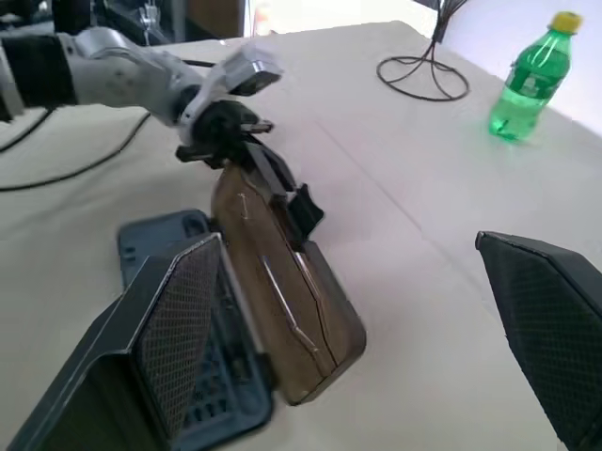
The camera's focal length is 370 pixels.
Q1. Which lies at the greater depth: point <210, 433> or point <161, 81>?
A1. point <161, 81>

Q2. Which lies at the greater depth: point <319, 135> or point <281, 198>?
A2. point <319, 135>

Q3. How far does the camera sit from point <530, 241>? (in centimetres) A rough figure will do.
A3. 8

